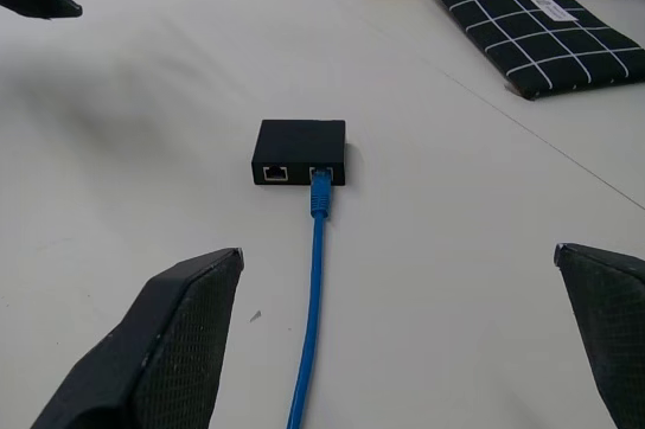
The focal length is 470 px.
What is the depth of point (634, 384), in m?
0.074
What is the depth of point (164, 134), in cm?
32.1
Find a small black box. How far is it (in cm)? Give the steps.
Location: (292, 147)
Opposite edges: (254, 152), (344, 152)
Span in the image = 344 − 254 = 90 px
True span ≈ 5.4 cm
Depth = focal length × true span ÷ span in the image = 470 × 5.4 ÷ 90 = 28.2 cm
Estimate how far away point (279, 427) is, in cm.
18.6
